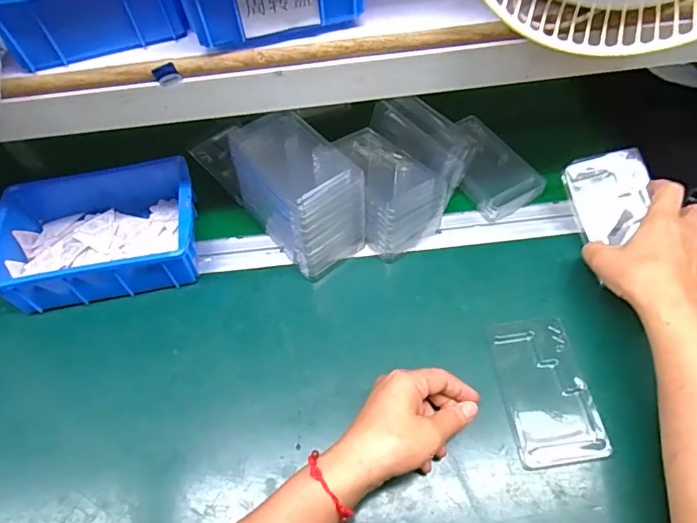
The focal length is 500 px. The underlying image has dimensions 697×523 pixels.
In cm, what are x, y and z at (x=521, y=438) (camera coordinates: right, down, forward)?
(14.8, 15.3, 43.5)

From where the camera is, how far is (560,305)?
19.14 inches

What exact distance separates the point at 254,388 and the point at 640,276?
0.346 meters

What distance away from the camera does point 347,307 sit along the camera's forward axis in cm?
50.0

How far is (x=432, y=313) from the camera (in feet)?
1.623

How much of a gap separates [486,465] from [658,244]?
0.769 ft

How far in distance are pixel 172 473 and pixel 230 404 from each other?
7.5 cm

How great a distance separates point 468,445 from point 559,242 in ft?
0.740

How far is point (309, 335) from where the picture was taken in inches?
19.03

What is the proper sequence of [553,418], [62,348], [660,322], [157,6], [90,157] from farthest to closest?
[90,157], [62,348], [553,418], [660,322], [157,6]

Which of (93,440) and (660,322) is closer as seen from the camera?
(660,322)

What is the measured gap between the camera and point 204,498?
0.425m

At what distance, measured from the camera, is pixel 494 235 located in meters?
0.538

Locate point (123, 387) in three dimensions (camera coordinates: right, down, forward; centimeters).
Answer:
(-21.6, 12.1, 47.1)

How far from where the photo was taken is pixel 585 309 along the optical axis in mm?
479

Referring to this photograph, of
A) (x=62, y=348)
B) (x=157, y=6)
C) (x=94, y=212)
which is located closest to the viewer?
(x=157, y=6)

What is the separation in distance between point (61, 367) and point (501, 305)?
0.437 meters

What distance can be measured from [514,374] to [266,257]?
275 millimetres

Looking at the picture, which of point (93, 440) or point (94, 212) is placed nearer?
point (93, 440)

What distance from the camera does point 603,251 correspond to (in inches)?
17.75

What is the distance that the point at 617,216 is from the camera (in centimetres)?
50.8

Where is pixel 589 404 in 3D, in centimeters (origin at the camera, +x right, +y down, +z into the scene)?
(20.9, 12.5, 44.1)

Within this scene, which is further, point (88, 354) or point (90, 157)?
point (90, 157)
